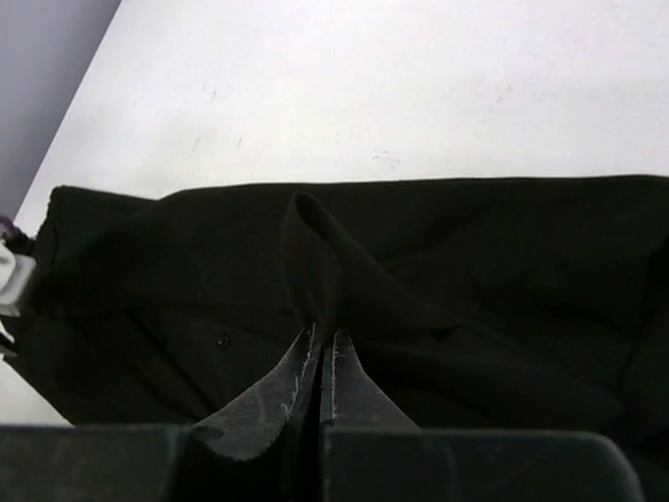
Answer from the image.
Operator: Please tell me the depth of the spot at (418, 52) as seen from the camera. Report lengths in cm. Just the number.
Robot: 44.8
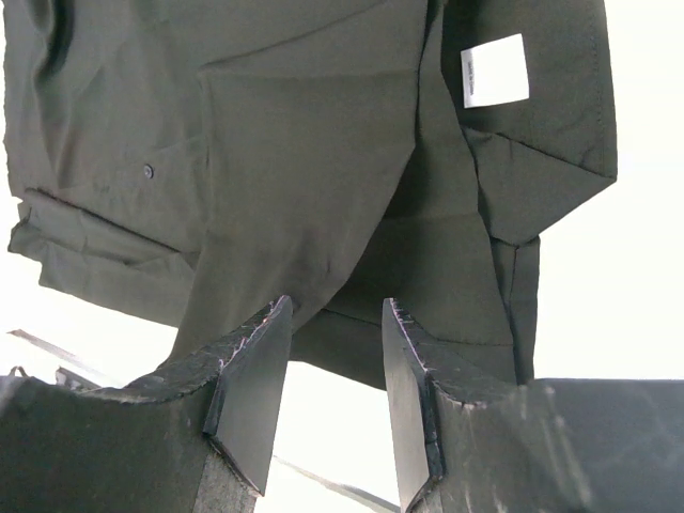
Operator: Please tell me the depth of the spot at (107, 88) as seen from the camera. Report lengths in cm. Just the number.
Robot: 41.8
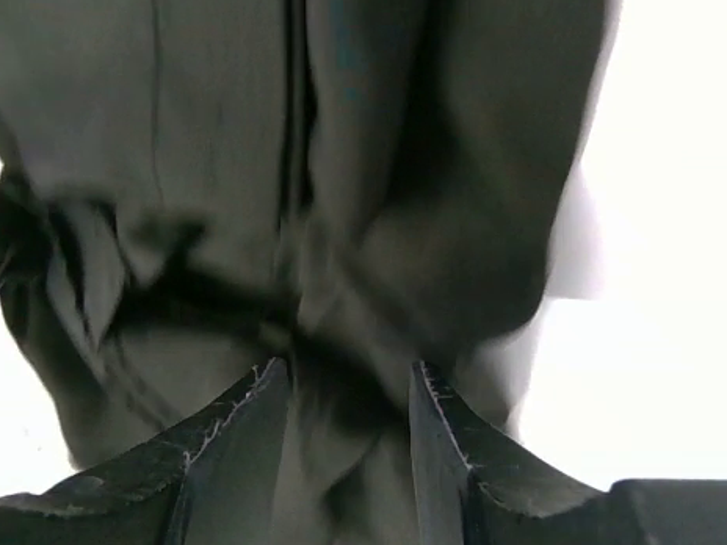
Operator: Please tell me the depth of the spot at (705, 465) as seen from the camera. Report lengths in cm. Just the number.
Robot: 14.4
